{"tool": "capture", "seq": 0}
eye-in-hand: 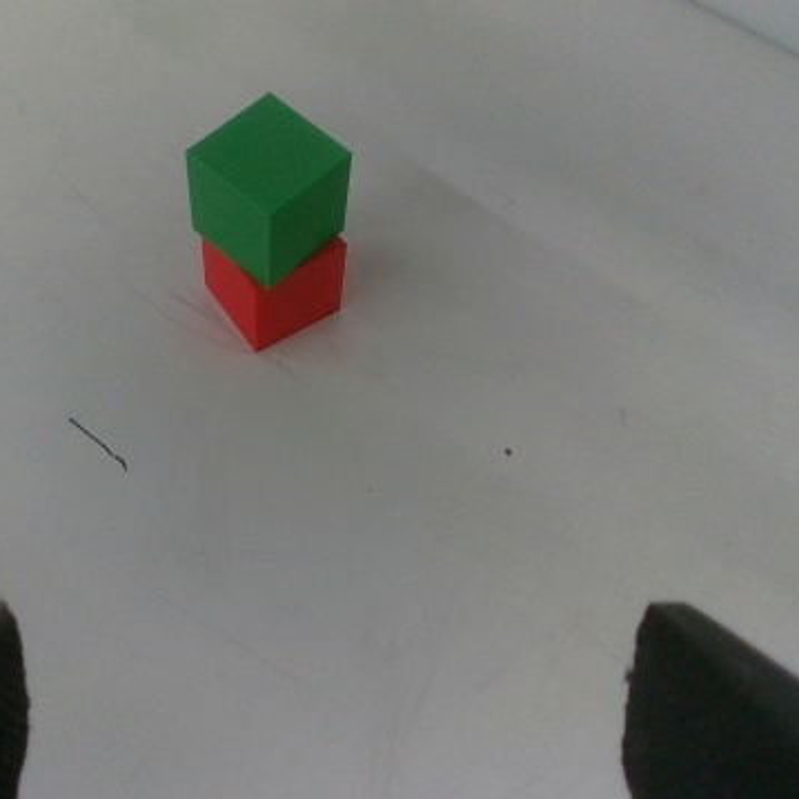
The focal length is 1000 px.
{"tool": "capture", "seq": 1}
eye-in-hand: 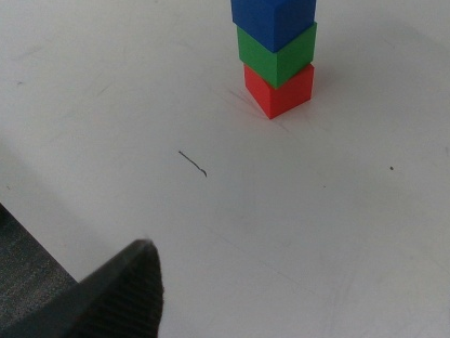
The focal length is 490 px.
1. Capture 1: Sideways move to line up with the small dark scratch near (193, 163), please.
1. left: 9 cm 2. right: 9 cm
1
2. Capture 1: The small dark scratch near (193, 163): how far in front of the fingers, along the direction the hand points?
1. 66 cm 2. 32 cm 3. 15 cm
2
